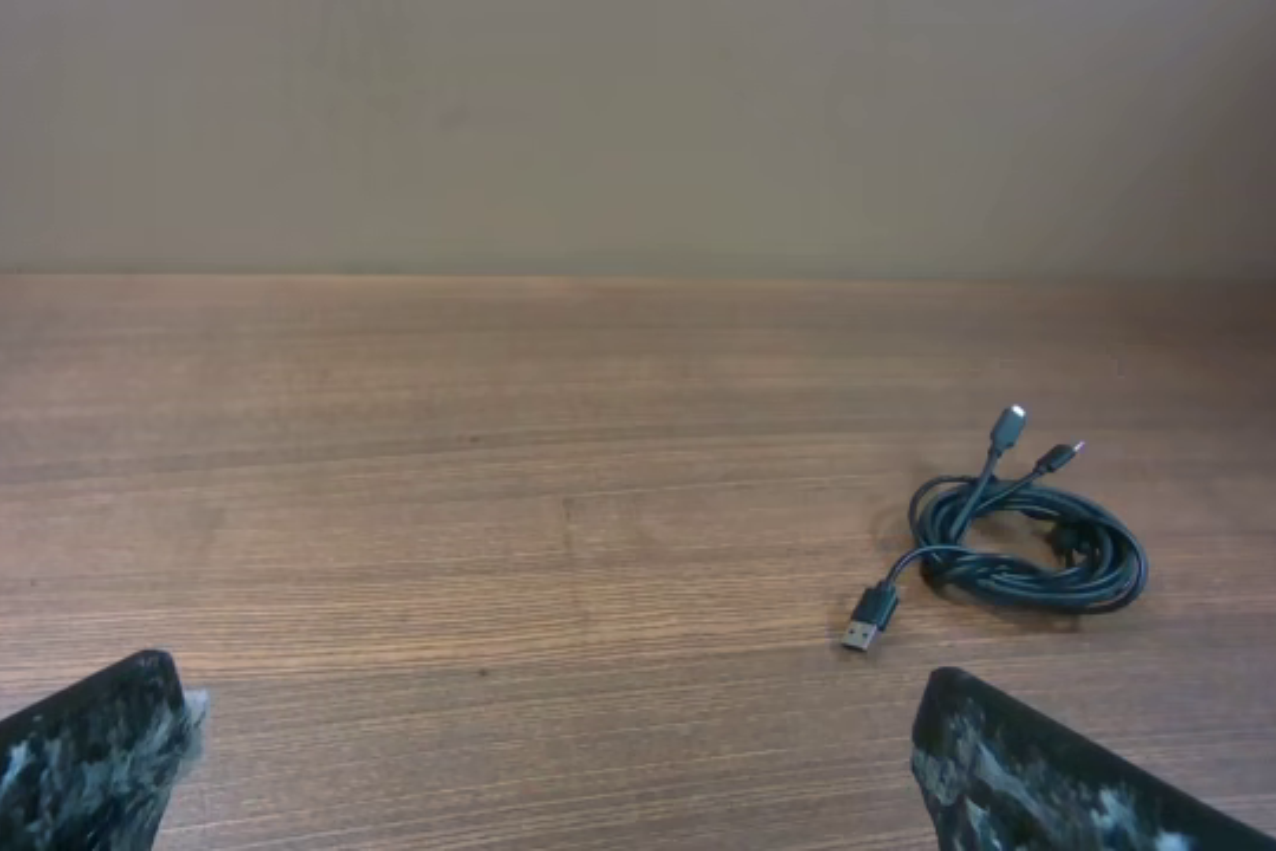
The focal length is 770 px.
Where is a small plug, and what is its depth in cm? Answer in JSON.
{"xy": [877, 601], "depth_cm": 32.8}
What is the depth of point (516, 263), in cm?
63.3
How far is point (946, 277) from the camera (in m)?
0.699
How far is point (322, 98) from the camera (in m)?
0.541
